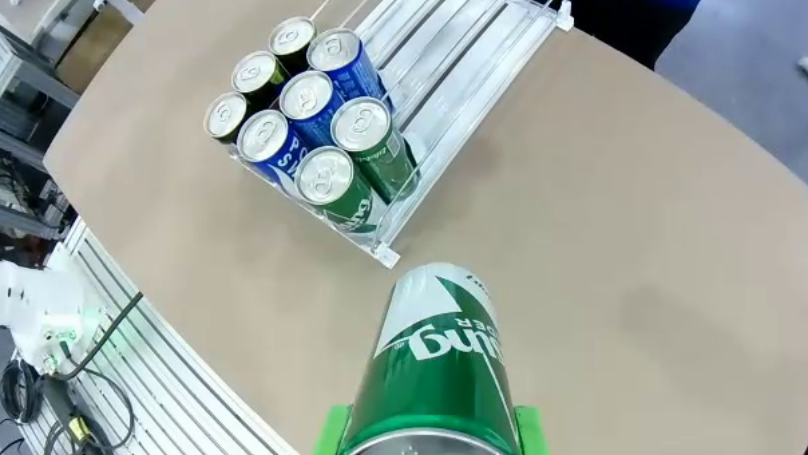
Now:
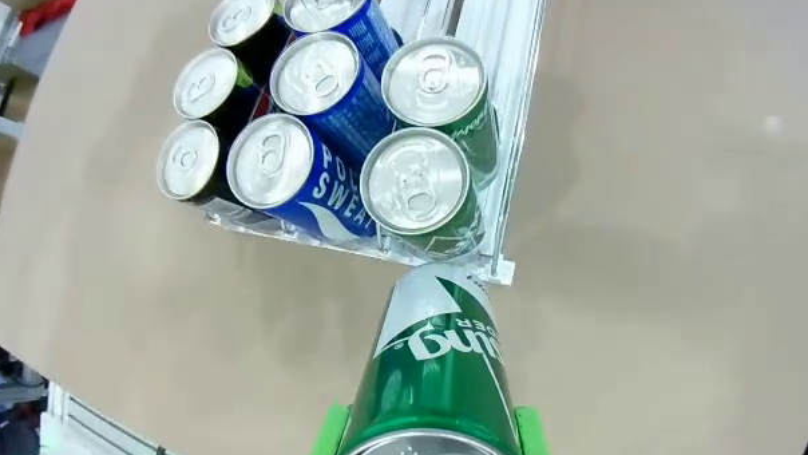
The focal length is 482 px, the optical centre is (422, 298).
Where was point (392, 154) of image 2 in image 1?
[321, 157]
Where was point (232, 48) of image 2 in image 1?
[277, 56]
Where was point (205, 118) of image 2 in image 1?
[244, 94]
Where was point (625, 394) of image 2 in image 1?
hidden
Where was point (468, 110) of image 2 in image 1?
[370, 147]
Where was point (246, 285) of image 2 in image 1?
[237, 204]
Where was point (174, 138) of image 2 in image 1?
[223, 98]
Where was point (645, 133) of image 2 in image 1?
[529, 203]
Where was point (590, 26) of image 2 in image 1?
[531, 116]
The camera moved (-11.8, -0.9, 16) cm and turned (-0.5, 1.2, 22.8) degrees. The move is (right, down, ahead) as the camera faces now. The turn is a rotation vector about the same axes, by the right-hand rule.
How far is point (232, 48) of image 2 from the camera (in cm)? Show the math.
Same point in image 1: (277, 56)
Lens distortion: too large to triangulate
Estimated depth ≈ 26.8 cm
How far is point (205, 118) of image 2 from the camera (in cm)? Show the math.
Same point in image 1: (244, 94)
Lens distortion: too large to triangulate
Estimated depth ≈ 26.7 cm
